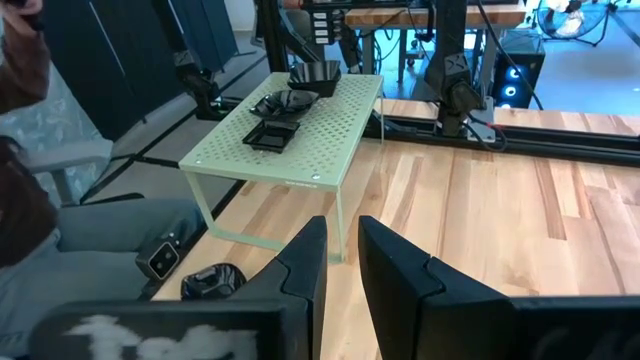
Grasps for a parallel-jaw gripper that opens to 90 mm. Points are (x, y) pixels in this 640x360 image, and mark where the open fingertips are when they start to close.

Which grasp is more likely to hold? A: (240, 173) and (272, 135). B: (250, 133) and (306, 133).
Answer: B

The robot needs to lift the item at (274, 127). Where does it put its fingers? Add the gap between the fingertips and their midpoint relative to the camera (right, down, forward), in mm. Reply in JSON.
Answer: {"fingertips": [[273, 158], [301, 124]], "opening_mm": 88, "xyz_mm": [-41, -52, 454]}

